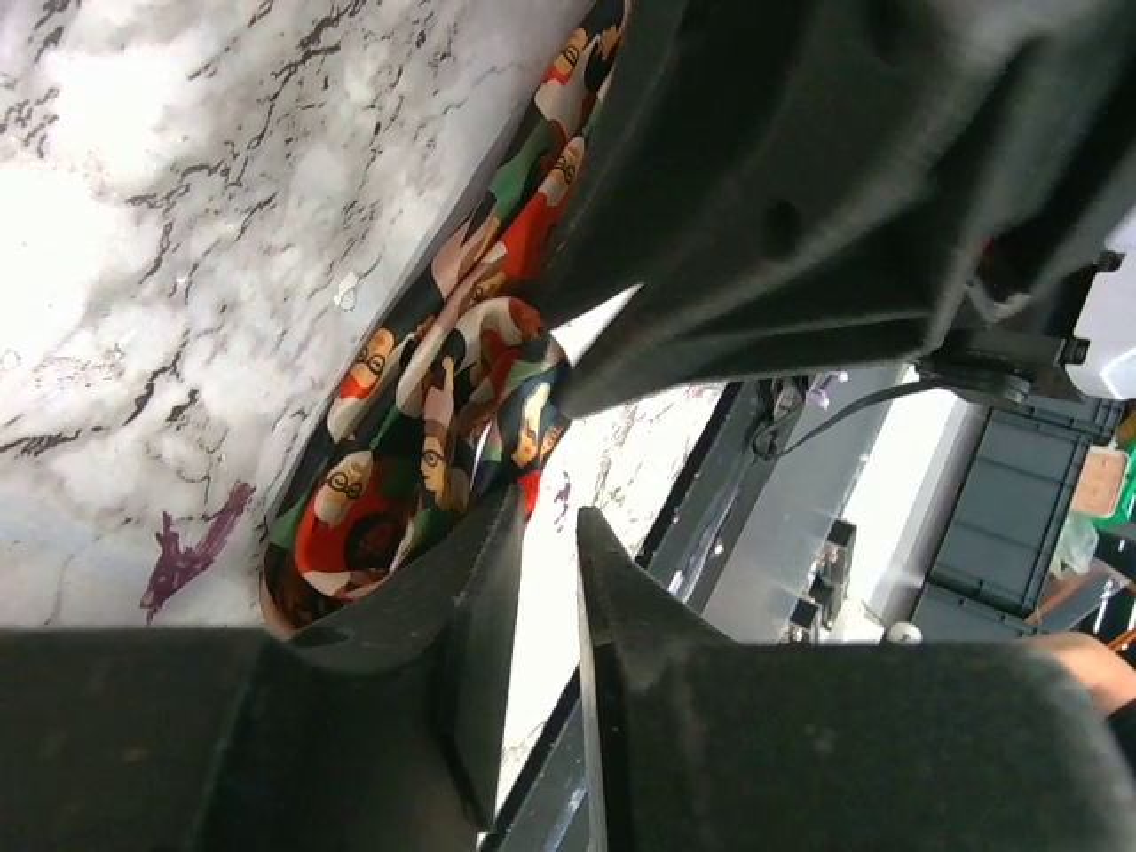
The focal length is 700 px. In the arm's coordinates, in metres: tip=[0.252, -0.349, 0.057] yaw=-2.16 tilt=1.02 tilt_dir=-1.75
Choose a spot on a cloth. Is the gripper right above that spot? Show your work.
Cloth: pixel (444, 416)
Where the gripper would land: (409, 466)
Offset right in the picture ≈ -0.004 m
Offset up in the picture ≈ 0.021 m
Picture right, in the arm's axes = (cos(yaw), sin(yaw)) = (cos(-2.16), sin(-2.16)) = (-0.556, -0.831)
Picture up, in the arm's axes = (-sin(yaw), cos(yaw)) = (0.831, -0.556)
Move = offset right · picture right + offset up · picture up = -0.004 · (-0.556, -0.831) + 0.021 · (0.831, -0.556) = (0.020, -0.008) m
Goal = tip + move = (0.252, -0.349) + (0.020, -0.008) = (0.272, -0.357) m
Distance to move = √(0.020² + (-0.008)²) = 0.022 m
Lined up (within 0.02 m)? 0.022 ≥ 0.02, so no
